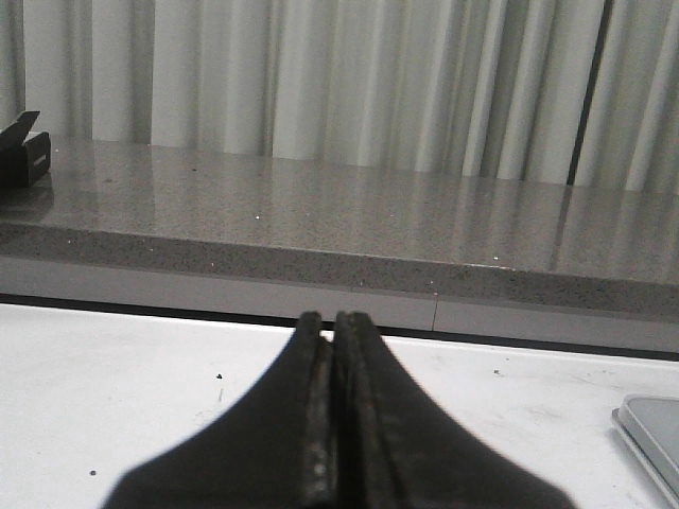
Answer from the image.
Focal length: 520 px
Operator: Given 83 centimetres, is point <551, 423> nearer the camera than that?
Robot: yes
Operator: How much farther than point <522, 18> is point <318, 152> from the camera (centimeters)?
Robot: 16.6 centimetres
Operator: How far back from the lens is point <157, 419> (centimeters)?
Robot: 42.6 centimetres
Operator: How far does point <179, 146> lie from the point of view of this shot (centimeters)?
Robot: 117.4 centimetres
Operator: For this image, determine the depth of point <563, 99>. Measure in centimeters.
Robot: 104.2 centimetres
